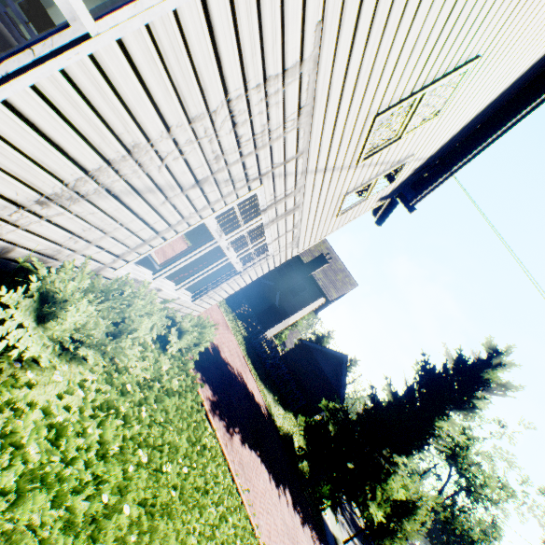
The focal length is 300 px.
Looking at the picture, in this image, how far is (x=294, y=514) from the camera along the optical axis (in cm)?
1155

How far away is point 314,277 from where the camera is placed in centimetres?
2534

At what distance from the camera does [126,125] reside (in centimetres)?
201

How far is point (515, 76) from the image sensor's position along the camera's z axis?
17.3ft

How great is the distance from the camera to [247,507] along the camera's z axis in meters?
7.01

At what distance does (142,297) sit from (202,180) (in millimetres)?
1764

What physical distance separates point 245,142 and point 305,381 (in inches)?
915

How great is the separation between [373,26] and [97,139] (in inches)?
91.8

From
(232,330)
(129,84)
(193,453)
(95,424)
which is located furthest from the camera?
(232,330)

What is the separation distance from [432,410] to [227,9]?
65.9ft

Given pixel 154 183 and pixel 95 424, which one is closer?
pixel 154 183

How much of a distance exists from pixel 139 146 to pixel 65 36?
77cm

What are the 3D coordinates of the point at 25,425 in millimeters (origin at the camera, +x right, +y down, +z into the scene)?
(-1896, 1174, 2250)

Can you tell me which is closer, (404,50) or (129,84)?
(129,84)

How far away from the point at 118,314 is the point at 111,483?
5.15 ft

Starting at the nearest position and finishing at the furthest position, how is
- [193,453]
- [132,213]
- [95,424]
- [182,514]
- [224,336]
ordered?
[132,213] → [95,424] → [182,514] → [193,453] → [224,336]

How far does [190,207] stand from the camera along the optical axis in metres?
3.25

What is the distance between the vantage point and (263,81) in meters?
2.33

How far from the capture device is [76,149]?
1.96 metres

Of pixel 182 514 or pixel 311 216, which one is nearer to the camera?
pixel 182 514

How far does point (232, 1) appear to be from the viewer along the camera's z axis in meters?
1.72

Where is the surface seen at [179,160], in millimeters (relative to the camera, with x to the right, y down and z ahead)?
(-794, -950, 2559)

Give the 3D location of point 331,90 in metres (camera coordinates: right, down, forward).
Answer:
(0.56, -1.72, 2.88)
